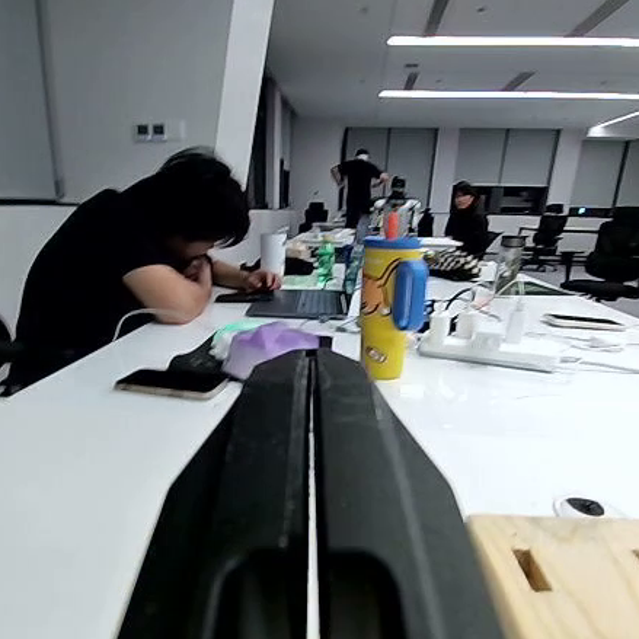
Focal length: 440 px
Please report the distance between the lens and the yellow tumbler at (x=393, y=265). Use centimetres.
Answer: 62.1 cm
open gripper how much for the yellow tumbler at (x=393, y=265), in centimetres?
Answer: 9.2 cm
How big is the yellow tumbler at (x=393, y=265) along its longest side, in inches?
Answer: 8.2 in
